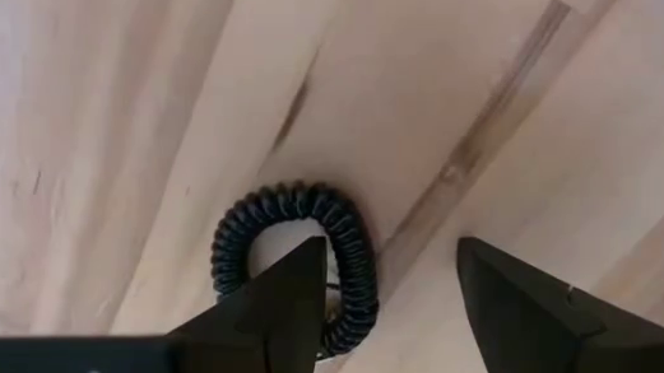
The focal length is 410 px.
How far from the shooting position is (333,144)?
0.338ft

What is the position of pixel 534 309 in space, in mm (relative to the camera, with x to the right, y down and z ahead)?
(34, 21, 68)

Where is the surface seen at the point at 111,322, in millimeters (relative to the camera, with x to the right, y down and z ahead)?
(-72, 45, 140)

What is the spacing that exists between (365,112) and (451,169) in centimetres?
2.6

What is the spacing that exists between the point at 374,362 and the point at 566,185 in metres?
0.078

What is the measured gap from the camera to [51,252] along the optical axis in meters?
0.131

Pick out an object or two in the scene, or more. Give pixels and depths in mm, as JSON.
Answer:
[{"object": "black spring keychain", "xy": [282, 195], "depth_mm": 107}]

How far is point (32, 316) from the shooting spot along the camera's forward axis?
5.66 inches

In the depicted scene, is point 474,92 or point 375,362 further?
point 375,362

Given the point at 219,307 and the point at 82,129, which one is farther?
the point at 82,129

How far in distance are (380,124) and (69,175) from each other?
87 mm

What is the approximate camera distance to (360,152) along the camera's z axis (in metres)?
0.103

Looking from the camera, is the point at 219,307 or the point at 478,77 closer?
the point at 219,307

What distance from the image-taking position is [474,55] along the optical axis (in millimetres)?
89

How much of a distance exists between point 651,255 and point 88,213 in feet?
0.509

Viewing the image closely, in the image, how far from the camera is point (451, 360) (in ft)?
0.410

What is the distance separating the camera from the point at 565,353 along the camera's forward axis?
0.196 ft

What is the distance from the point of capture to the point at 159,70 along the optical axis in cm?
10.2
